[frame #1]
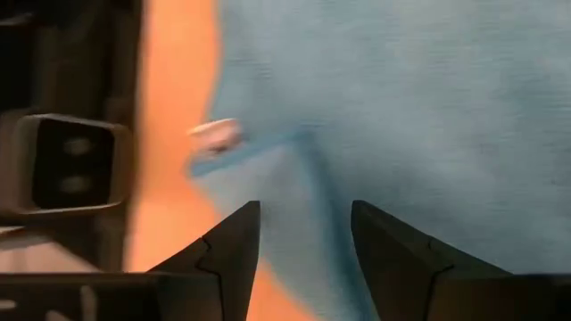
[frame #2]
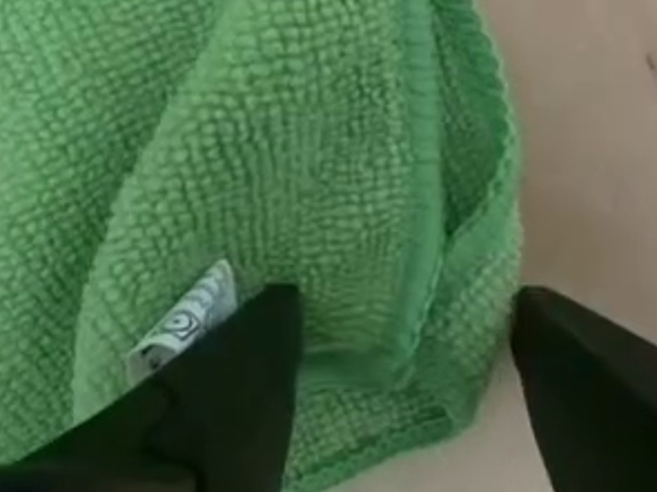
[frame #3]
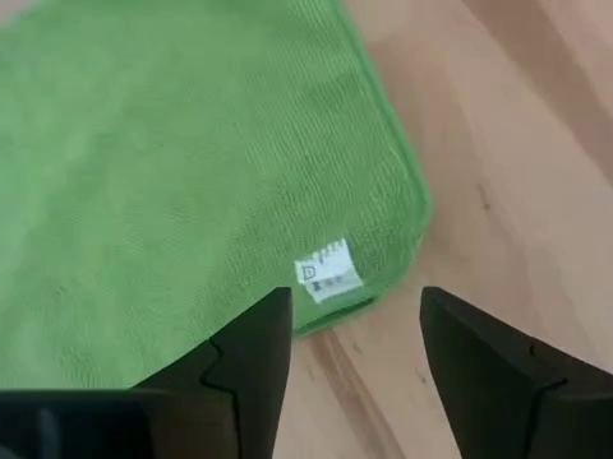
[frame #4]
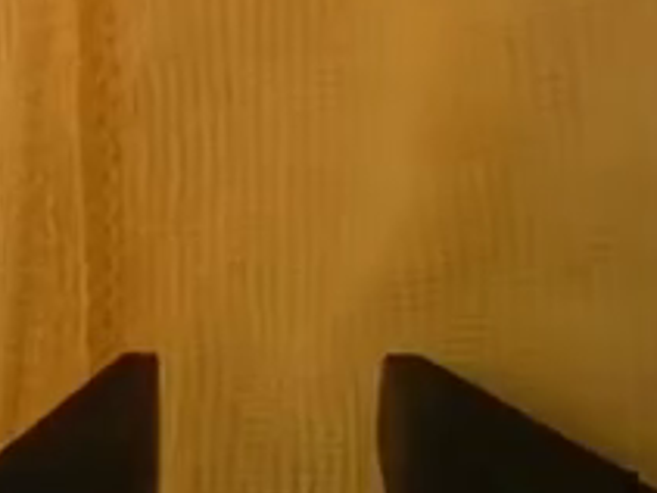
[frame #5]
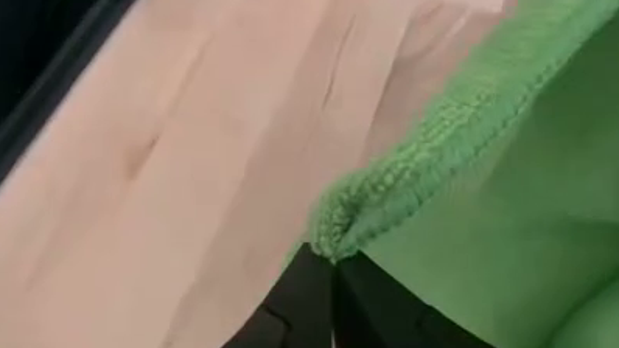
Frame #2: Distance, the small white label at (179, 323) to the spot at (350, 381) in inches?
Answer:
1.1 inches
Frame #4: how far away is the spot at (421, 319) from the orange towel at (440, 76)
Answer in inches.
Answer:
1.1 inches
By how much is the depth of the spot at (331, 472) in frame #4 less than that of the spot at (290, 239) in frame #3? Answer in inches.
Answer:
2.3 inches
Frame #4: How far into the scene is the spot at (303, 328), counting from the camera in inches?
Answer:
4.9 inches
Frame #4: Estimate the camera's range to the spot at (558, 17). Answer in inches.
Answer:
4.5 inches
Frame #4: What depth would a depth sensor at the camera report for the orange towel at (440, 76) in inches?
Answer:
4.7 inches
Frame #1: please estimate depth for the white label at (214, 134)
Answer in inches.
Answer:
5.7 inches
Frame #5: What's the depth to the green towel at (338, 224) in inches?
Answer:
4.1 inches
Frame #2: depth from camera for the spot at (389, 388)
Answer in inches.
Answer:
4.4 inches
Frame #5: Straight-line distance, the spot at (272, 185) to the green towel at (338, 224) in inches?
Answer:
5.2 inches
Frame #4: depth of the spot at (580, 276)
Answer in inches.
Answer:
4.5 inches
